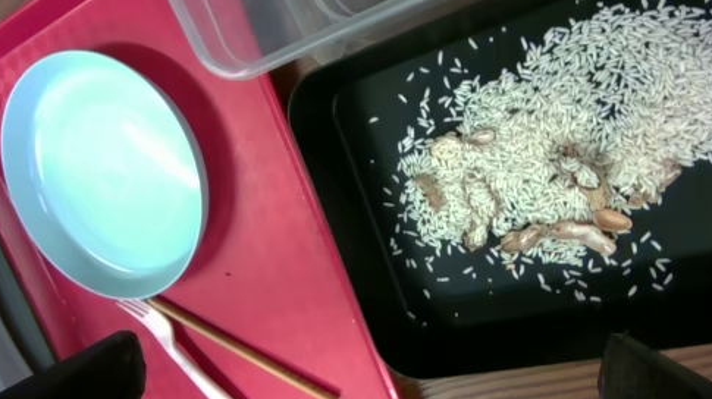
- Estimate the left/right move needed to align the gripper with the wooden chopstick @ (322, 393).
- Left: 0.037m
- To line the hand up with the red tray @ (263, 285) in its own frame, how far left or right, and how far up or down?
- Left: 0.079m, then down: 0.139m
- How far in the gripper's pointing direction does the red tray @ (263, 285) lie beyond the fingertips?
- 0.208m
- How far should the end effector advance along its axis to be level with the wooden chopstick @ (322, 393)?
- 0.178m
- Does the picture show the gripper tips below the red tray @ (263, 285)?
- Yes
